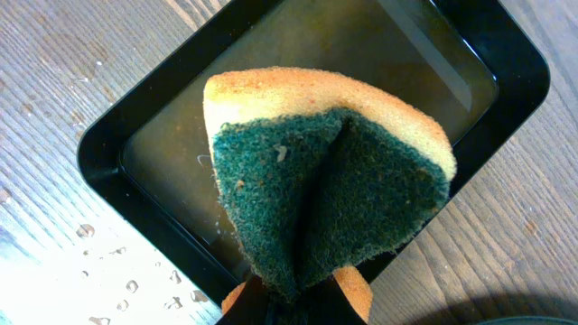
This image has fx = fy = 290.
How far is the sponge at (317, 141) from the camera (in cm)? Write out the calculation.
Actual size ≈ 4.6 cm
Endpoints: (279, 68), (376, 254)
Size in pixels = √((376 − 279)² + (254 − 68)²) = 210 px
Distance = focal length × actual size ÷ size in pixels = 290 × 4.6 ÷ 210 = 6.4 cm
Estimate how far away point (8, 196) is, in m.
0.20
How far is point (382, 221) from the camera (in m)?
0.06
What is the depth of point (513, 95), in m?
0.22
